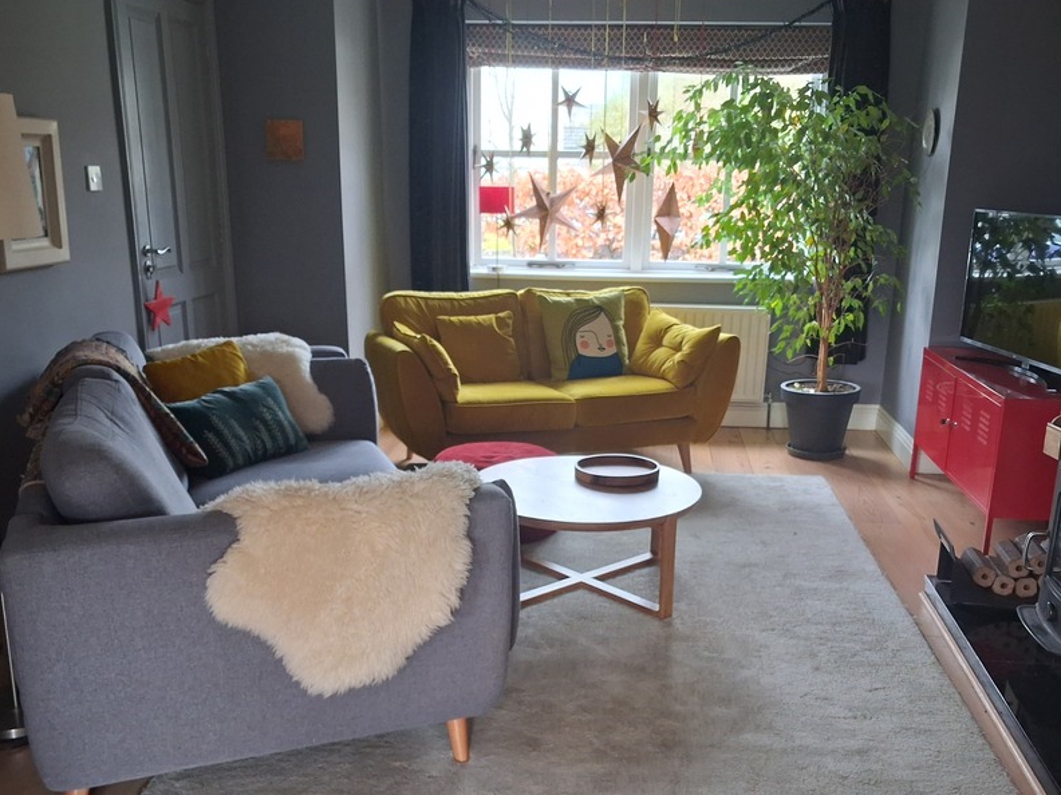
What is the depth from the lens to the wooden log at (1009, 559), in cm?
352.4
